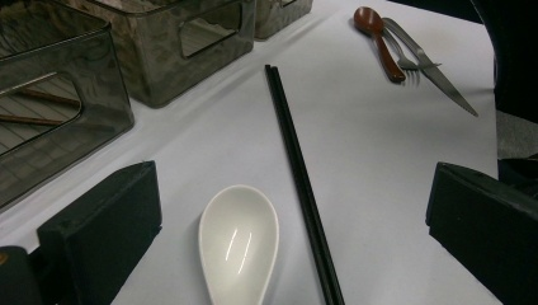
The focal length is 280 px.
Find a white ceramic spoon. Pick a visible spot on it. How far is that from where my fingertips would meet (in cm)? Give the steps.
Where the fingertips would meet: at (292, 170), depth ~ 11.4 cm
White ceramic spoon: at (237, 231), depth ~ 14.8 cm
Forward = object depth - fingertip depth = 14.8 - 11.4 = 3.4 cm
Right of the fingertips ~ -2.6 cm
Down from the fingertips ~ 3.5 cm
Straight-line distance = sqrt(forward**2 + right**2 + down**2) = sqrt(3.4**2 + (-2.6)**2 + 3.5**2) = 5.5 cm
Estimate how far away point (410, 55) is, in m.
0.35
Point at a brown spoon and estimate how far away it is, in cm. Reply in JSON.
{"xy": [368, 23], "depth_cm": 37.6}
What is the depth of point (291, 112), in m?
0.25
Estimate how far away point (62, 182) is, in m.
0.17
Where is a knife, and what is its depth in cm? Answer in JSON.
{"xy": [432, 73], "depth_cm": 31.9}
